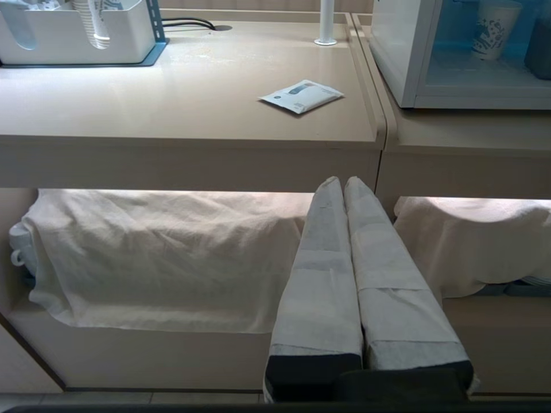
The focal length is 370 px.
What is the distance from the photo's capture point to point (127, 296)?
0.935 meters

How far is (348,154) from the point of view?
1.855 feet

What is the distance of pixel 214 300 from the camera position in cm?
90.9

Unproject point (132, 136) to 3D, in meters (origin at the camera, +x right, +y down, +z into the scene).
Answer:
(-0.210, -0.104, 0.576)

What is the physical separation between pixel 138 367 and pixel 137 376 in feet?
0.195

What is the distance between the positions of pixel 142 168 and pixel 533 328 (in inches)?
36.76

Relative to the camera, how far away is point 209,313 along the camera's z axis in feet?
2.971

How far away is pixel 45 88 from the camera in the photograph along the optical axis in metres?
0.728

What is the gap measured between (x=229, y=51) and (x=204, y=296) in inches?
22.82

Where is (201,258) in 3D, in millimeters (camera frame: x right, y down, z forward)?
(-170, 120, 879)

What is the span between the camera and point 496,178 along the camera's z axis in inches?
22.23

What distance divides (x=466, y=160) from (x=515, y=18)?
0.286 metres

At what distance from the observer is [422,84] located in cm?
57.5

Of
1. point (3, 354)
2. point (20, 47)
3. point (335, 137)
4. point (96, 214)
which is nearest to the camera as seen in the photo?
point (335, 137)

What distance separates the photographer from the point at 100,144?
0.585m

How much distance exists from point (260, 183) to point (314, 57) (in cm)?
39.1

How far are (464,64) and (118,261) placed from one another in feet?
2.787

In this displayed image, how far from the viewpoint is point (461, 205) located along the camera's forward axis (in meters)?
0.807

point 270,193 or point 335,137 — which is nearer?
point 335,137

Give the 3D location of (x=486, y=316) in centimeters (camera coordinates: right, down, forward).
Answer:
(51.4, 27.0, 86.2)

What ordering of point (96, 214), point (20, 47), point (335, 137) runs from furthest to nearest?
point (96, 214) > point (20, 47) > point (335, 137)

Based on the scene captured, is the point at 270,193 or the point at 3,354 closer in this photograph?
the point at 270,193

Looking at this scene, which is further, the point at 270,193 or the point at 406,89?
the point at 270,193
